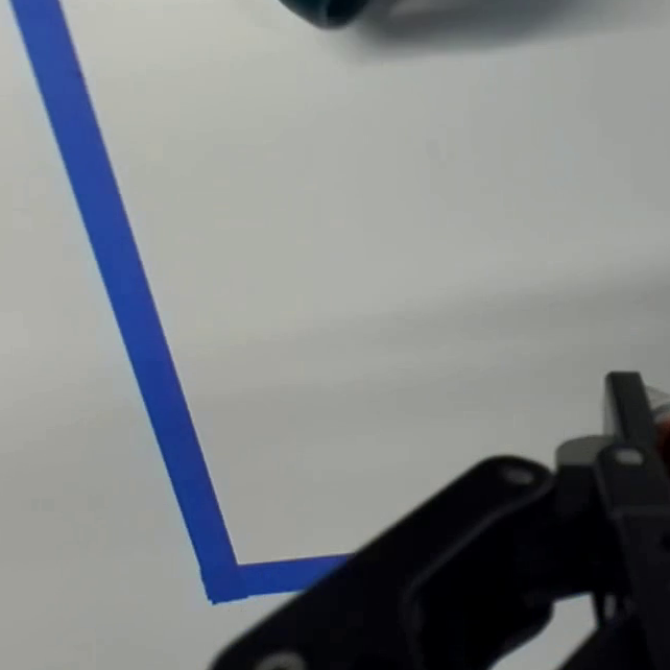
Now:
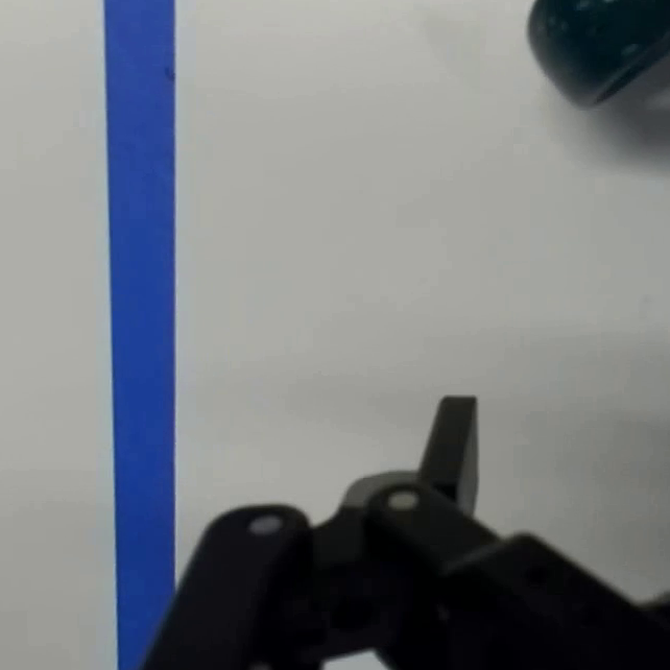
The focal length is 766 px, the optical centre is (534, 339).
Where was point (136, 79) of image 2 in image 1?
[58, 83]
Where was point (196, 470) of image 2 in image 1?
[179, 338]
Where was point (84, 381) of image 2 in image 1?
[88, 297]
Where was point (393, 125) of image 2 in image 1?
[232, 71]
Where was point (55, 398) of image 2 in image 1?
[73, 313]
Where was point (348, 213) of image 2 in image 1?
[222, 137]
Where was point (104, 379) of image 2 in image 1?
[101, 292]
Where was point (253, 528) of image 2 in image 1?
on the gripper
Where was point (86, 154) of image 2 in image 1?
[42, 142]
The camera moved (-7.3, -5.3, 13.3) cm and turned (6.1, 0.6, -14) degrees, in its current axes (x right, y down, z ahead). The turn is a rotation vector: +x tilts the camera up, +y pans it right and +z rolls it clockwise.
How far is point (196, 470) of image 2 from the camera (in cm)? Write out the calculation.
Match in image 1: (179, 338)
Lens distortion: small
Corrected for the turn = (179, 338) rotated by (-6.1, -0.6, 14) degrees = (170, 332)
Parallax in y = 332 - 470 = -138 px
Pixels from centre = 332 - 339 = -7 px
Depth = (focal length × move down - pixels from centre × move ahead) / parallax = (766 × (-5.3) - (-7) × 13.3) / (-138) = (-4059.8 - (-93.1)) / (-138) = -3966.7 / (-138) = 28.7 cm
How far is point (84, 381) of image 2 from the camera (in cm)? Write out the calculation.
Match in image 1: (88, 297)
Lens distortion: small
Corrected for the turn = (88, 297) rotated by (-6.1, -0.6, 14) degrees = (94, 270)
Parallax in y = 270 - 381 = -111 px
Pixels from centre = 270 - 339 = -69 px
Depth = (focal length × move down - pixels from centre × move ahead) / parallax = (766 × (-5.3) - (-69) × 13.3) / (-111) = (-4059.8 - (-917.7)) / (-111) = -3142.1 / (-111) = 28.3 cm
